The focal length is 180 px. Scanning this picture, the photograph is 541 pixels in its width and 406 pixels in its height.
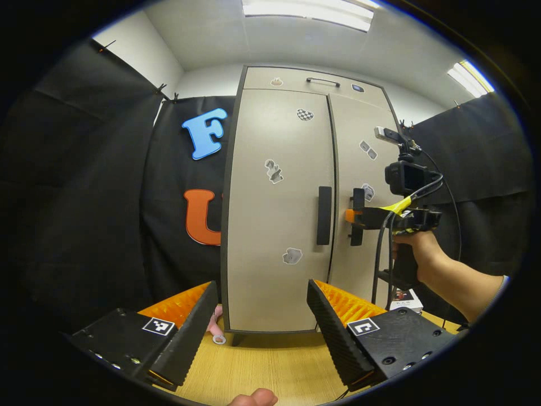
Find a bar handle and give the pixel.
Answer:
[323, 82]

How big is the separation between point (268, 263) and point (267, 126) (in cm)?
37.0

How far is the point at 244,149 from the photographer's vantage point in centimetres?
39.9

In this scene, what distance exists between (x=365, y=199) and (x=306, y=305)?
343mm

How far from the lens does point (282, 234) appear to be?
0.39 metres

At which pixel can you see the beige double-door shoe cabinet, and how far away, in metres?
(278, 168), 0.401 metres

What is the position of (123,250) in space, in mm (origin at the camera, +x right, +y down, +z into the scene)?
(-640, 230, 564)

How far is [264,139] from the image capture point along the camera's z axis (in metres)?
0.40

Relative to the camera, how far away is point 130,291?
536 mm

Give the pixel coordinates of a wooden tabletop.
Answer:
(269,366)

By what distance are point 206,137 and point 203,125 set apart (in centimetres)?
9.3

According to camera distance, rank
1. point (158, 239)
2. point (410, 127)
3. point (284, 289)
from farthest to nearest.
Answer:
point (410, 127)
point (158, 239)
point (284, 289)

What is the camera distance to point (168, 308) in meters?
0.08

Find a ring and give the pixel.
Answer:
(221, 340)

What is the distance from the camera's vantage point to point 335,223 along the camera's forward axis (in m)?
0.40

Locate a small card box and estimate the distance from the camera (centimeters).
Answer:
(404, 298), 48.4 centimeters

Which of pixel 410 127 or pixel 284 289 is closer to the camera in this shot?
pixel 284 289

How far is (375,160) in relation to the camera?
41.3cm

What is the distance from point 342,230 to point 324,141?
0.813 ft

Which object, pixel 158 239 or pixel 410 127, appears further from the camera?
pixel 410 127

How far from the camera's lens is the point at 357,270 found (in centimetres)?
39.5

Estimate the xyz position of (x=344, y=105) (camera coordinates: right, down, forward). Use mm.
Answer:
(217, -323, 423)
